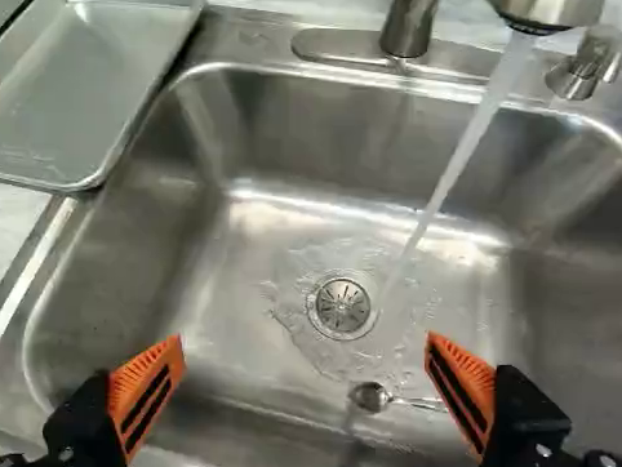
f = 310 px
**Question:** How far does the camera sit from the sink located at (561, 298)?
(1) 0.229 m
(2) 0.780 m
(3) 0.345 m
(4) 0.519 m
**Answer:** 3

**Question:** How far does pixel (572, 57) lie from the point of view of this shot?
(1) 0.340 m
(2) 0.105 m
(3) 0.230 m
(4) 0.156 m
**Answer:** 1

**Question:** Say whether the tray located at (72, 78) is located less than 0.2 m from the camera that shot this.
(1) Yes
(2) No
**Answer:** 2

